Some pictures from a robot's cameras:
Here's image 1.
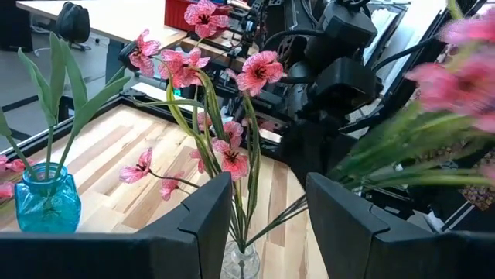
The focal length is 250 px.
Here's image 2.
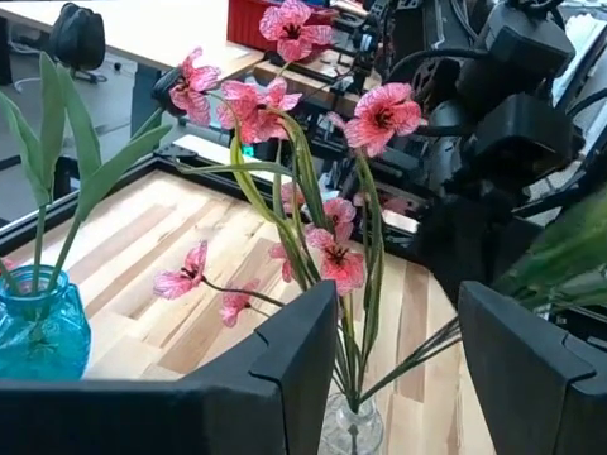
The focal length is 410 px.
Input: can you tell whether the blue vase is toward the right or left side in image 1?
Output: left
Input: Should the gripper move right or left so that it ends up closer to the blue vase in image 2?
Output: left
